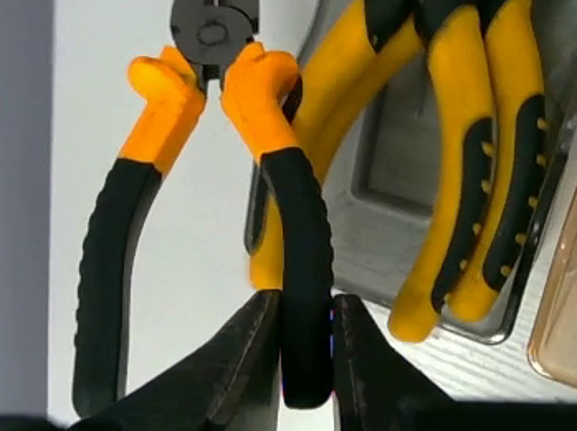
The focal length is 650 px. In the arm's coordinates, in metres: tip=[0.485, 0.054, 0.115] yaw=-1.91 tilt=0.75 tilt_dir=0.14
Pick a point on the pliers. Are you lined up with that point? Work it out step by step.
Pliers: at (215, 4)
Going straight down, the gripper lands at: (416, 227)
Gap right in the picture ~ -0.024 m
Gap up in the picture ~ 0.067 m
Picture right, in the arm's axes = (cos(yaw), sin(yaw)) = (cos(-1.91), sin(-1.91)) = (-0.333, -0.943)
Picture up, in the arm's axes = (-sin(yaw), cos(yaw)) = (0.943, -0.333)
Move = gap right * picture right + gap up * picture up = -0.024 * (-0.333, -0.943) + 0.067 * (0.943, -0.333) = (0.071, 0.000) m
Goal = tip + move = (0.485, 0.054) + (0.071, 0.000) = (0.556, 0.054) m
Distance to move = sqrt(0.071**2 + 0.000**2) = 0.071 m
Lined up (within 0.02 m)? 0.071 >= 0.02, so no
